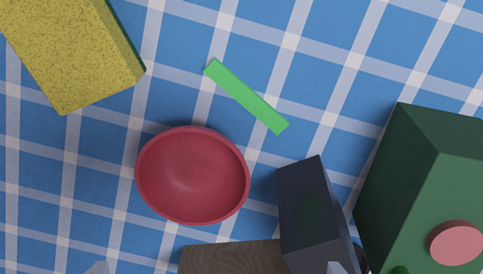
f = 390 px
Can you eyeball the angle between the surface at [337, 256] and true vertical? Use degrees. 90°
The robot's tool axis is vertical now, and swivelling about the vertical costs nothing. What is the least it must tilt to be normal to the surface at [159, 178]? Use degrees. 47°
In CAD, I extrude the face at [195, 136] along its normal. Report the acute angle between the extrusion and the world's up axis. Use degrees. 25°
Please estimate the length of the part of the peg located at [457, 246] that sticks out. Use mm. 6 millimeters
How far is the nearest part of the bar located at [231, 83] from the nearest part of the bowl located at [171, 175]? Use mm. 24 millimeters
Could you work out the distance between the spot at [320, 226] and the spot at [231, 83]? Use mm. 109 millimeters
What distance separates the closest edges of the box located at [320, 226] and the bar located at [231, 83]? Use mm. 28 millimeters
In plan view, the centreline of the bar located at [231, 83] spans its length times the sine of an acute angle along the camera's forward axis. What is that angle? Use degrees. 42°
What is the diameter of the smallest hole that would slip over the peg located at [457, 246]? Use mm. 30 millimeters
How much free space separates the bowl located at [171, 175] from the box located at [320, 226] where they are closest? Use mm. 19 millimeters
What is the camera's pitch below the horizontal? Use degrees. 63°
